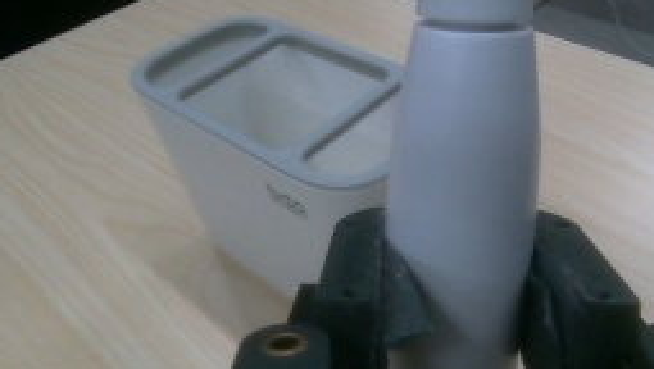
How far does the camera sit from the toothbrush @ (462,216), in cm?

It's roughly 8.0 centimeters from the lens.

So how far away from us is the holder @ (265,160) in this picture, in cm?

It's about 20.8 centimeters away.

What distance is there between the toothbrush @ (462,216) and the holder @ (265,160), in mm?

~136 millimeters

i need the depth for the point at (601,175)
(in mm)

About 334 millimeters.

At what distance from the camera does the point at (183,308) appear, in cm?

Depth: 31.0 centimeters.

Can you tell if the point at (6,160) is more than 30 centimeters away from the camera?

Yep.

